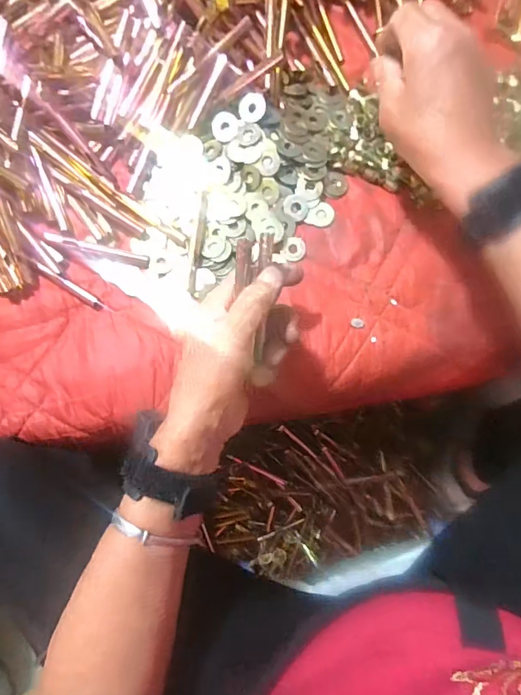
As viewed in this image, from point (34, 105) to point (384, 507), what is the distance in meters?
0.652

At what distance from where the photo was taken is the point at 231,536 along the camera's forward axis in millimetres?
672

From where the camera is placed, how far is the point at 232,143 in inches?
15.93

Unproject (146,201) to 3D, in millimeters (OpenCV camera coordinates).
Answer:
(-102, -122, 408)

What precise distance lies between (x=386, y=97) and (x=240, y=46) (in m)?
0.153

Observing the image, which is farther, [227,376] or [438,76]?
[438,76]

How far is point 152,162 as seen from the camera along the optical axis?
41.3cm

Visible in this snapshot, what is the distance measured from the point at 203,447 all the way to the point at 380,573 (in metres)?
0.317

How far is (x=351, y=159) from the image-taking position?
41.6 cm

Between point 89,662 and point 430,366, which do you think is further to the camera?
point 430,366

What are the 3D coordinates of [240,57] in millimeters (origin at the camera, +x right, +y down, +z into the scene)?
(-20, -247, 426)

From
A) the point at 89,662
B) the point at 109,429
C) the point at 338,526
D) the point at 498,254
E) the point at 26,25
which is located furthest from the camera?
the point at 338,526

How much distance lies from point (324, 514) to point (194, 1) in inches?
23.79

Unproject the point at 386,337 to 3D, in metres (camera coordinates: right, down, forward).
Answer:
(0.104, -0.003, 0.387)

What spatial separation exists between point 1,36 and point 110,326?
261mm

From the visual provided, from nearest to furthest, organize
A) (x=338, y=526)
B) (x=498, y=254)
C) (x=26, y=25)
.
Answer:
(x=498, y=254) < (x=26, y=25) < (x=338, y=526)

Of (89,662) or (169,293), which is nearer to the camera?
(89,662)

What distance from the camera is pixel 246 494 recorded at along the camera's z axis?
66.7 cm

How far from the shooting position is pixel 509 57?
449mm

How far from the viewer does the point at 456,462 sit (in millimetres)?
724

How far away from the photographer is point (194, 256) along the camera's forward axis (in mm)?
390

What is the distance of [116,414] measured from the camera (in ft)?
1.208

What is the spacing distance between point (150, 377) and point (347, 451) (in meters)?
0.366
